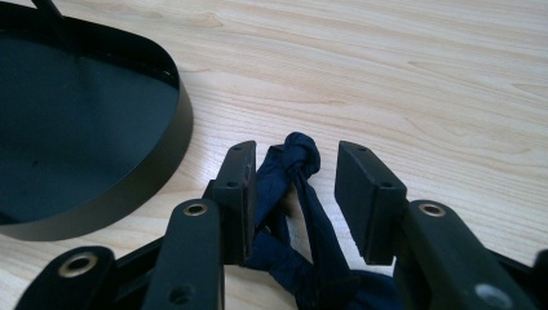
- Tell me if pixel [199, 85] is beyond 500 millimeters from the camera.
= no
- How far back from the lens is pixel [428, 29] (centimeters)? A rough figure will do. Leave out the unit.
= 25
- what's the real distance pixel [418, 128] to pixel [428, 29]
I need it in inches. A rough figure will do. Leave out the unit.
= 5
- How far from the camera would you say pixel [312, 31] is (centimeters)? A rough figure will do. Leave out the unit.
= 26
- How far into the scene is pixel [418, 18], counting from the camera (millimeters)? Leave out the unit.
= 261
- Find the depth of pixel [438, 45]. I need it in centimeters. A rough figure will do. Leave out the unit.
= 24
